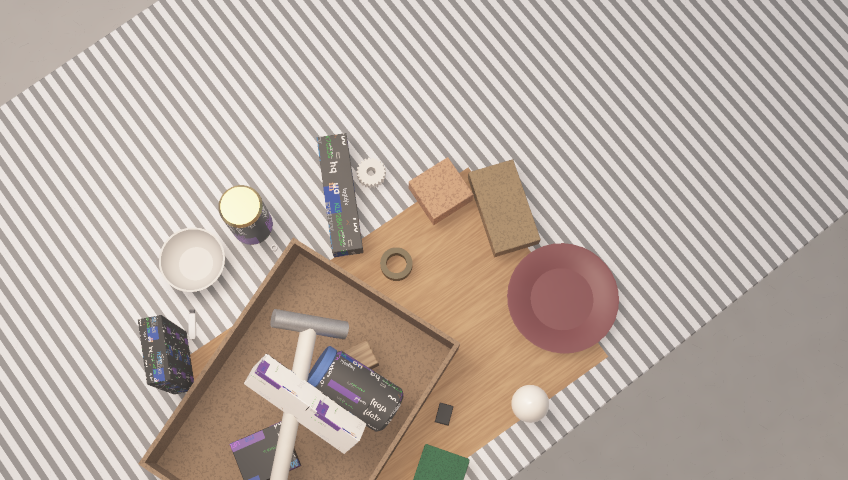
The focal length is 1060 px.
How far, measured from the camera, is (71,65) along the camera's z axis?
5.750 ft

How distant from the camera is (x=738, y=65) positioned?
1759mm

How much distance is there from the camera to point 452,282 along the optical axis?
1.67 metres

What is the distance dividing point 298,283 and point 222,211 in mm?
179

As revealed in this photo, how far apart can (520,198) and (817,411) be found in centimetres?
121.0

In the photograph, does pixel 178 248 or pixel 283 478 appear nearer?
pixel 283 478

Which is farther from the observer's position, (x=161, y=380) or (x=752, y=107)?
(x=752, y=107)

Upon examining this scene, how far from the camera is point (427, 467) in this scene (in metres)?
1.58

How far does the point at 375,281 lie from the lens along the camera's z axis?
5.490 ft

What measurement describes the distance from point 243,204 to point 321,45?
1.128 feet

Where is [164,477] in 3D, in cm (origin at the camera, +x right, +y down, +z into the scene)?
(-37.4, 34.3, 153.0)

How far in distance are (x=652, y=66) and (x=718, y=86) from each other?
0.370 feet

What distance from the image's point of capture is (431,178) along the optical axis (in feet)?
5.47

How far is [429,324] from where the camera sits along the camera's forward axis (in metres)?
1.58

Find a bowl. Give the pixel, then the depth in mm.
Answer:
(191,259), 1676 mm

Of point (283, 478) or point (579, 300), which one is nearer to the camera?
point (283, 478)

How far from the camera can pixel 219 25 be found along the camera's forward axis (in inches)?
69.69

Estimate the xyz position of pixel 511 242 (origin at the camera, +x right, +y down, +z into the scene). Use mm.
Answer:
(137, 4, 1655)

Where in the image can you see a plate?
(563, 298)
